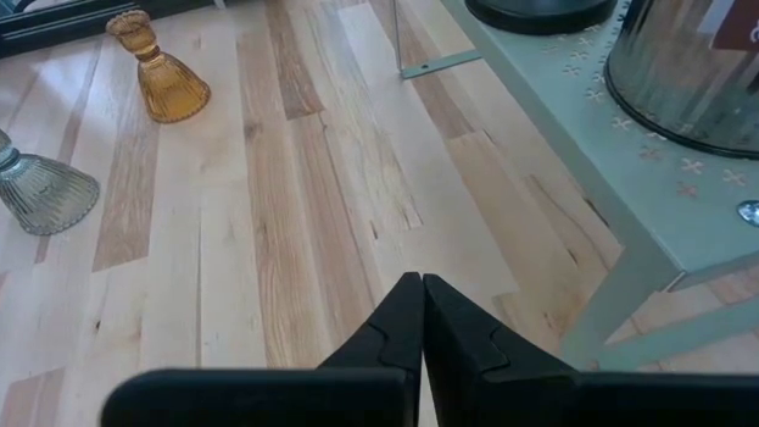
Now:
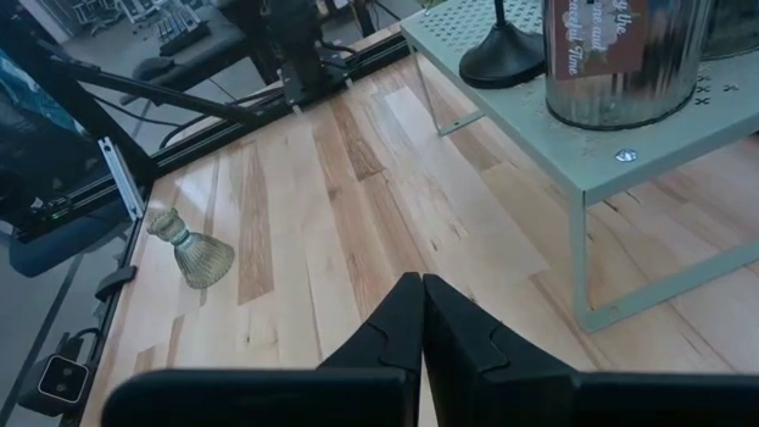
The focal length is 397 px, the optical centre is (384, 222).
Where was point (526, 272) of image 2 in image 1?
[491, 291]
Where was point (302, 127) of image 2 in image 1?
[223, 27]
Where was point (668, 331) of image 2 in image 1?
hidden
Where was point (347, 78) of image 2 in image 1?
out of view
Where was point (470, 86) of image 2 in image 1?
[479, 20]
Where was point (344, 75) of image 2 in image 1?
out of view
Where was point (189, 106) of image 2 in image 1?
out of view
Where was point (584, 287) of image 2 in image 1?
[582, 357]
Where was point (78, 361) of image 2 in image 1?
out of view
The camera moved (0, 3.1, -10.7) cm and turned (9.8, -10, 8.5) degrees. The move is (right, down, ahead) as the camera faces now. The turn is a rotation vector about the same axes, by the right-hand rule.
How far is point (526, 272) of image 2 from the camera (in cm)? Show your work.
Same point in image 1: (491, 291)
Lens distortion: small
Corrected for the turn = (491, 291) rotated by (-9.8, 10, -8.5) degrees = (592, 347)
Shift in y = 347 - 272 = 75 px
Pixels from centre = 347 - 222 = 125 px
Depth = (focal length · move down - pixels from centre · move ahead) / shift = (397 · 3.1 - 125 · (-10.7)) / 75 = (1230.7 - (-1337.5)) / 75 = 2568.2 / 75 = 34.2 cm
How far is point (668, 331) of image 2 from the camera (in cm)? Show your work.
Same point in image 1: hidden, so can't triangulate
Depth by eye ≈ 27.4 cm
